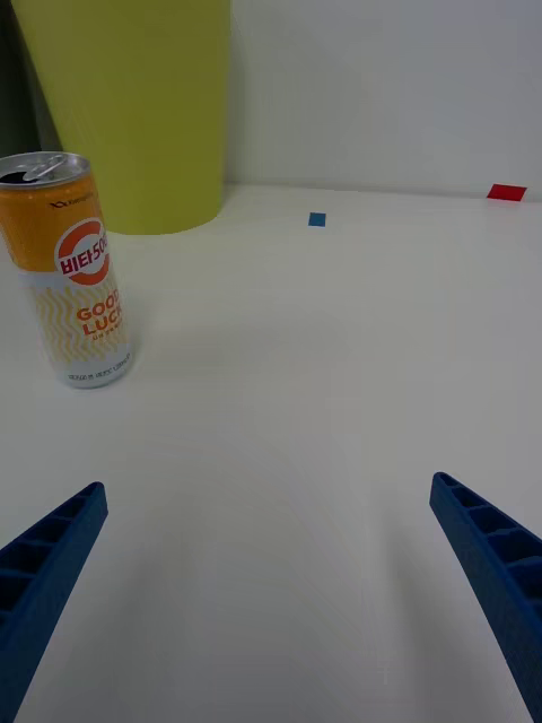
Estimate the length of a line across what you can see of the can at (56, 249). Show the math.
True size ≈ 13.7 cm
Opposite edges: (35, 153), (88, 388)
Size in pixels = √((88 - 35)² + (388 - 153)²) = 241 px
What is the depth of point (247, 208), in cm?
52.7
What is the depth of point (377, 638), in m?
0.180
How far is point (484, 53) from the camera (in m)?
0.481
